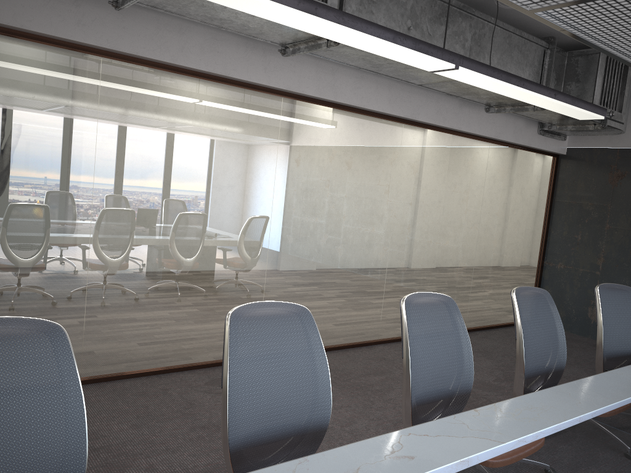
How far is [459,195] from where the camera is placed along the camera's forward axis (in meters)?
6.51

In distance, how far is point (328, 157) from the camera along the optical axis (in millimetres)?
5226

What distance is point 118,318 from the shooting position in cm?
419

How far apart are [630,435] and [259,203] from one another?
331 centimetres

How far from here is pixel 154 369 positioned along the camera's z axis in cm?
442

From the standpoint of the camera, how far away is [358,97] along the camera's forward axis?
17.0ft

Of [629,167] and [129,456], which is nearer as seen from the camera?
[129,456]

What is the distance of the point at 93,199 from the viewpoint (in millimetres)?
3955

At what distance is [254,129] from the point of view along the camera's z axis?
4691mm

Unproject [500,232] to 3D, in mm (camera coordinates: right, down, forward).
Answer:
(2407, -52, 7127)

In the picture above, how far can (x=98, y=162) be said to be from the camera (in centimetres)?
394

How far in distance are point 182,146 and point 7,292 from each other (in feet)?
5.34

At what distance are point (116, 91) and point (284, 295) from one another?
2.30 metres

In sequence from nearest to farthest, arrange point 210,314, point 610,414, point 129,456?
point 610,414 < point 129,456 < point 210,314

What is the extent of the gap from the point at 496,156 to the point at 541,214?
140 cm

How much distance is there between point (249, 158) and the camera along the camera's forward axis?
15.4ft

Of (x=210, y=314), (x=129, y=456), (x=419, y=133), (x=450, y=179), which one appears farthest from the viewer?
(x=450, y=179)

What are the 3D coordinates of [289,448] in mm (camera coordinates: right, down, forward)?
(-100, 827, 2128)

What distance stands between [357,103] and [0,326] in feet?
13.5

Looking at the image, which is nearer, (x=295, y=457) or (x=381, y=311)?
(x=295, y=457)

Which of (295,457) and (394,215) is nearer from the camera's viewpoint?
(295,457)

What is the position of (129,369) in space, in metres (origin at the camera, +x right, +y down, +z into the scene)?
(-1.46, 1.05, 4.29)

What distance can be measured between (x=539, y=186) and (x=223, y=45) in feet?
16.7
